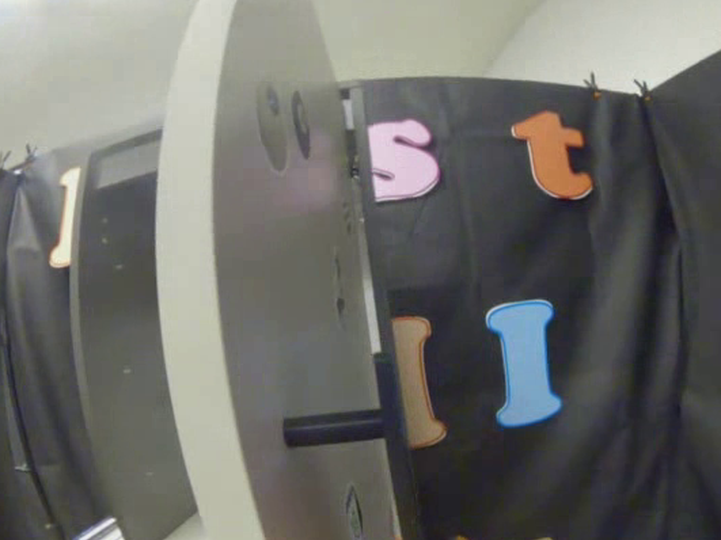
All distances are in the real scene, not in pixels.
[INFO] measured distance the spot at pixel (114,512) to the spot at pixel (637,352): 1.060 metres
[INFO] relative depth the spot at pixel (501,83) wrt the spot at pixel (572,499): 0.205 metres
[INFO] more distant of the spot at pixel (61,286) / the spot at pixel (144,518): The spot at pixel (61,286)
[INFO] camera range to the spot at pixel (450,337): 0.911 metres
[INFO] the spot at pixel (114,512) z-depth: 0.413 metres
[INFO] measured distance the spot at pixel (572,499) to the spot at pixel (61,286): 1.388 metres
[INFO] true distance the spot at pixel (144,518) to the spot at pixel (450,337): 0.700 metres
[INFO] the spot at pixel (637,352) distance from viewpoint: 0.859 metres
